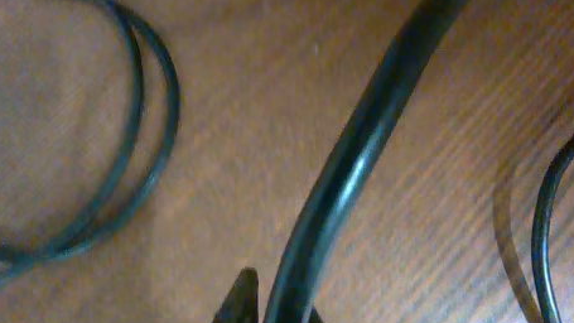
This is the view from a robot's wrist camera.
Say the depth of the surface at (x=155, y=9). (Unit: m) 0.210 m
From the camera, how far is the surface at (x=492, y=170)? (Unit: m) 0.184 m
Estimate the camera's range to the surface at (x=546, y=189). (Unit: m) 0.180 m
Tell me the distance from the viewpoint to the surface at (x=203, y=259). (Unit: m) 0.178 m
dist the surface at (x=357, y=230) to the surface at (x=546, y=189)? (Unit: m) 0.083 m
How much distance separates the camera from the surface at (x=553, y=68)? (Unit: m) 0.196 m
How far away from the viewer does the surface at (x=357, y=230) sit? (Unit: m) 0.180 m
